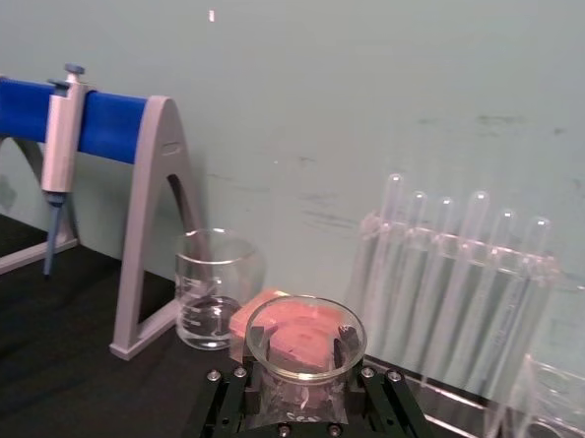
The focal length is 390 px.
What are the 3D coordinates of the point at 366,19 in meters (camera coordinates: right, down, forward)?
(0.069, -0.185, 0.358)

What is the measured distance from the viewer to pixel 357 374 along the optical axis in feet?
0.472

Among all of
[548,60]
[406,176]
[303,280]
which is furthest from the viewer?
[303,280]

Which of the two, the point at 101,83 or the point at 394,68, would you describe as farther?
the point at 101,83

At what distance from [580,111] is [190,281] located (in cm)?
38.1

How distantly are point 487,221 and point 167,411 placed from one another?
0.346m

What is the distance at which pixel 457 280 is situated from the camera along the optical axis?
0.383m

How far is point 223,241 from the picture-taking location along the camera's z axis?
0.473 metres

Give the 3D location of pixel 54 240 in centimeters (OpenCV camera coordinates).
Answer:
(-27.0, 2.5, 43.1)

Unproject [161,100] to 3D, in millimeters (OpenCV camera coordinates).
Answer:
(-129, -116, 376)

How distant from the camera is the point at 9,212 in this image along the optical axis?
0.719 metres

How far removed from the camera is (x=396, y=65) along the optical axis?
0.359 meters

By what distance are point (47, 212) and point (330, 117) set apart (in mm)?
553

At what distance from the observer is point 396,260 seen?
40.6 cm

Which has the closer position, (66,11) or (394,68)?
(394,68)

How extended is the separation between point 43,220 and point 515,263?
72.9 centimetres

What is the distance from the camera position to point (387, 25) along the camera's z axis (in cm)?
35.2

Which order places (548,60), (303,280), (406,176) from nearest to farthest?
(548,60) → (406,176) → (303,280)

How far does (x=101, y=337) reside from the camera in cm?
44.0

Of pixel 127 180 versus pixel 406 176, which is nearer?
pixel 406 176

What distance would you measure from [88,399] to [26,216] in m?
0.488

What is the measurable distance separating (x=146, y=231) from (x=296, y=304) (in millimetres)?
277

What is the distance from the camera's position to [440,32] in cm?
33.5
